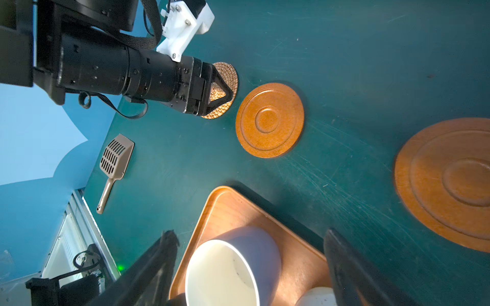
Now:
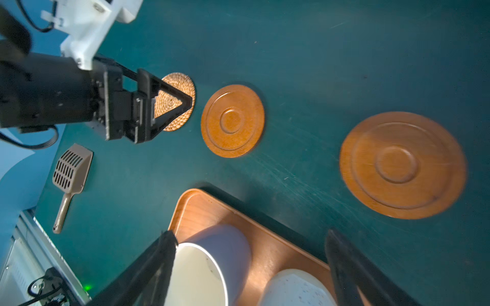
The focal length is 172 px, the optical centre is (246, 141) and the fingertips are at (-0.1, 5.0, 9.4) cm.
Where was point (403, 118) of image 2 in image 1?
[485, 127]
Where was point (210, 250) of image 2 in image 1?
[241, 251]
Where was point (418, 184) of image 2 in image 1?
out of view
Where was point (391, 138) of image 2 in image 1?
[467, 149]
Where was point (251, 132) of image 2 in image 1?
[288, 132]
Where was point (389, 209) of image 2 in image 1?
[461, 236]
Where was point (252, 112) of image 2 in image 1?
[290, 112]
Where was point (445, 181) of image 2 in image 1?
out of view
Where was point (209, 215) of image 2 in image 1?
[239, 215]
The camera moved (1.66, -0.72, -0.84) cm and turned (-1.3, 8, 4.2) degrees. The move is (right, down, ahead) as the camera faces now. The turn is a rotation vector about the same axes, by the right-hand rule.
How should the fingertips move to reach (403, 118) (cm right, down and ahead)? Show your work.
Same point in image 1: (485, 127)
Lens distortion: small
Corrected for the turn = (485, 127) rotated by (1.3, -8, -4.2) degrees = (425, 112)
Disparity in x = 425 - 403 = 22 px
Pixels from centre = 425 - 246 = 179 px
Depth = (focal length * move right - pixels from centre * move ahead) / disparity = (172 * 1.66 - 179 * (-0.84)) / 22 = (285.52 - (-150.36)) / 22 = 435.88 / 22 = 19.8 cm
Right of the camera ~ 18.1 cm
Down from the camera ~ -2.4 cm
From the fingertips = (right, down, depth) - fingertips = (18.1, -2.4, 19.8) - (-0.1, 5.0, 9.4) = (18.2, -7.4, 10.4) cm
Between the fingers? no
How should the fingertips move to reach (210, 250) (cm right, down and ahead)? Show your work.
Same point in image 1: (241, 251)
Lens distortion: small
Corrected for the turn = (241, 251) rotated by (1.3, -8, -4.2) degrees = (225, 248)
Disparity in x = 225 - 210 = 15 px
Pixels from centre = 225 - 246 = -21 px
Depth = (focal length * move right - pixels from centre * move ahead) / disparity = (172 * 1.66 - (-21) * (-0.84)) / 15 = (285.52 - 17.64) / 15 = 267.88 / 15 = 17.9 cm
Right of the camera ~ -3.8 cm
Down from the camera ~ 10.7 cm
From the fingertips = (right, down, depth) - fingertips = (-3.8, 10.7, 17.9) - (-0.1, 5.0, 9.4) = (-3.7, 5.7, 8.5) cm
Between the fingers? no
